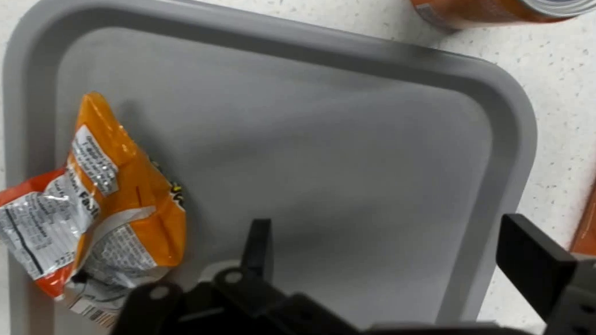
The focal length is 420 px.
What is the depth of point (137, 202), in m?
0.220
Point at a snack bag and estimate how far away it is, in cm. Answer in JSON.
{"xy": [86, 223], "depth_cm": 20.7}
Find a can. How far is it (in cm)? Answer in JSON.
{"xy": [457, 5], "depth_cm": 18.9}
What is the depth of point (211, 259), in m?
0.282
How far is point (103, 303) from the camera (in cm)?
22.3
